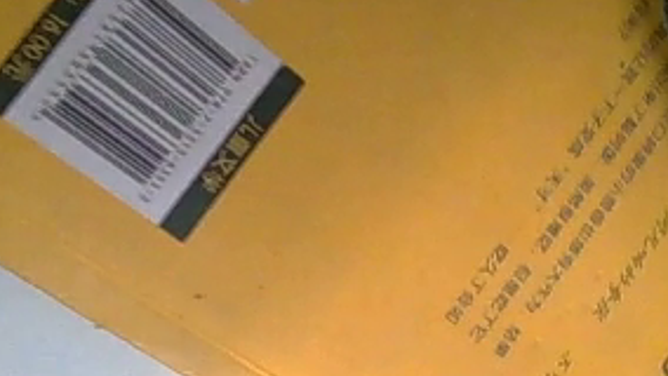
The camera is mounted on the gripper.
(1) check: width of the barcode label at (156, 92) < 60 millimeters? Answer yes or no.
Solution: Yes.
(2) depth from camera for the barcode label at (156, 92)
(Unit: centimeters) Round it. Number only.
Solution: 14
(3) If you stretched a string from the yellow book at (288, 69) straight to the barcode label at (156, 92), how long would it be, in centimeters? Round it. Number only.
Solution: 2
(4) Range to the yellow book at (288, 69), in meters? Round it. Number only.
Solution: 0.15
